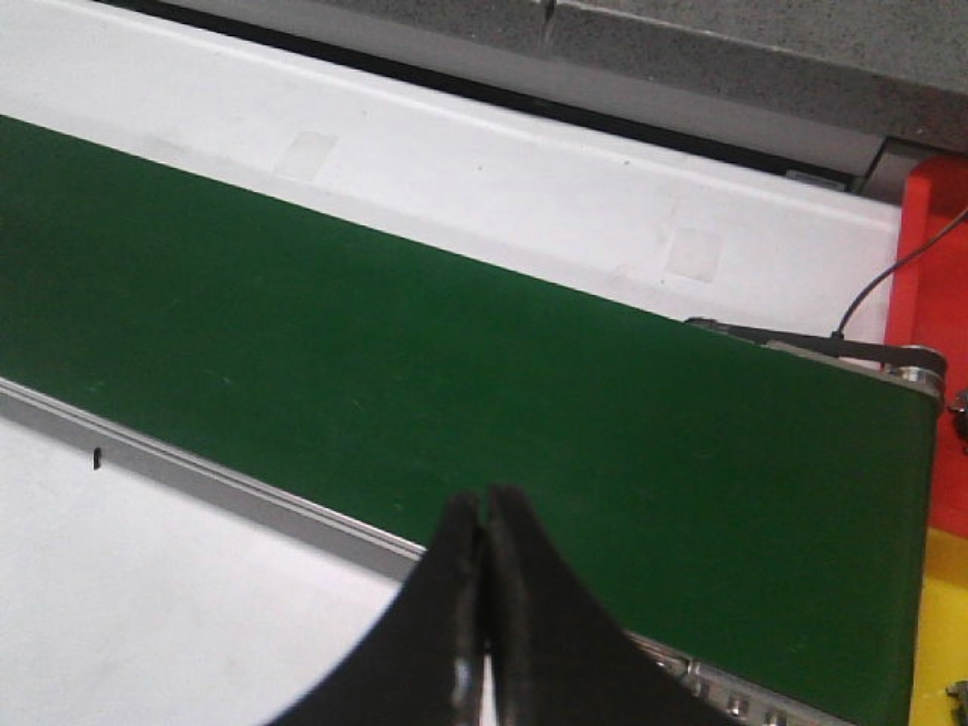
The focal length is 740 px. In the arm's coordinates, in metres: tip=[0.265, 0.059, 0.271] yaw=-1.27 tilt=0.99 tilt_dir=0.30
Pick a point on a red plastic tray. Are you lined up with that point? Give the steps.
Red plastic tray: at (929, 294)
Where the gripper would land, going straight down: below the image
Offset right in the image ≈ 0.260 m
Offset up in the image ≈ 0.245 m
Image right, in the arm's axes = (cos(yaw), sin(yaw)) = (cos(-1.27), sin(-1.27)) = (0.296, -0.955)
Image up, in the arm's axes = (-sin(yaw), cos(yaw)) = (0.955, 0.296)
Move = offset right × image right + offset up × image up = 0.260 × (0.296, -0.955) + 0.245 × (0.955, 0.296) = (0.311, -0.176) m
Goal = tip + move = (0.265, 0.059) + (0.311, -0.176) = (0.576, -0.117) m
Length of the move = √(0.311² + (-0.176)²) = 0.357 m
Lined up (within 0.02 m)? 0.357 ≥ 0.02, so no
